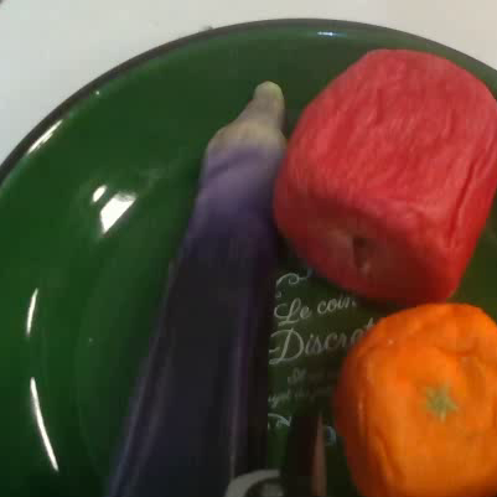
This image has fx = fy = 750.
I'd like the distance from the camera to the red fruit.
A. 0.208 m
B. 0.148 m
A.
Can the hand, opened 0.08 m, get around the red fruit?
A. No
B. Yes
B.
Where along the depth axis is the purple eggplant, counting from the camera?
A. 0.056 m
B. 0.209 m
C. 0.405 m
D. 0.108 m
B.
